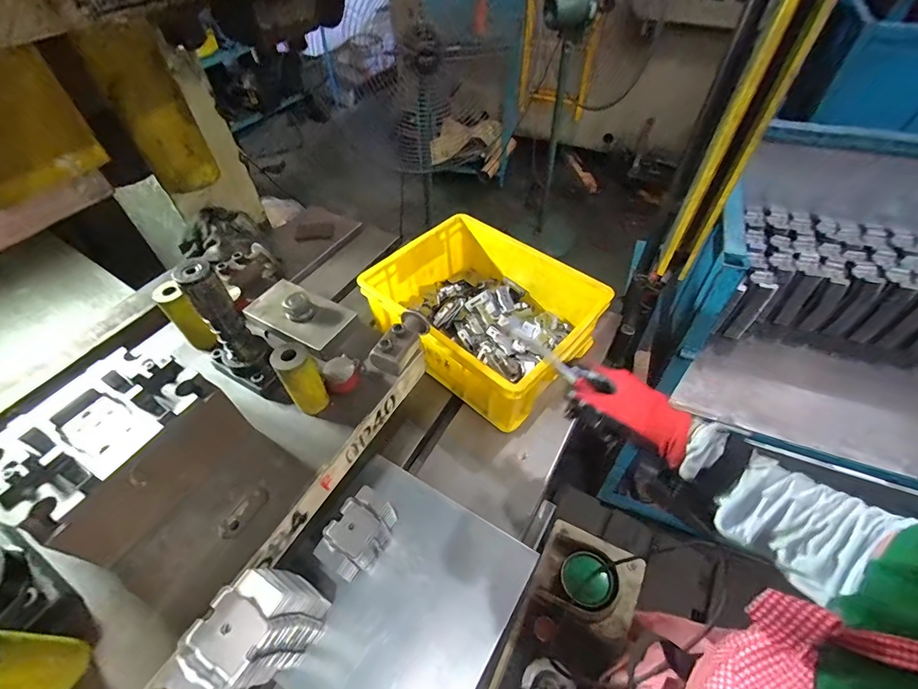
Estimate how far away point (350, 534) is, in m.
0.481
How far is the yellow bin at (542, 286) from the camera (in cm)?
70.5
